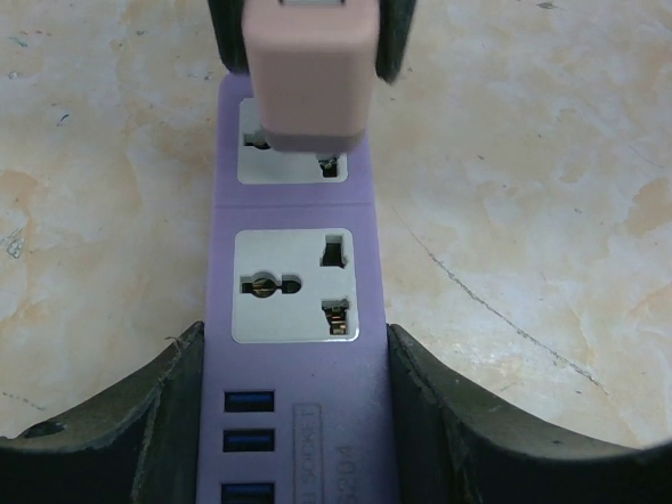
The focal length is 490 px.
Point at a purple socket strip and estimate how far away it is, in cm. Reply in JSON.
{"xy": [299, 495], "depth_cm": 11.5}
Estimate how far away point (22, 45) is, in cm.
21.5
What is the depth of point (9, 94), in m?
0.204
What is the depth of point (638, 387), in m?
0.154
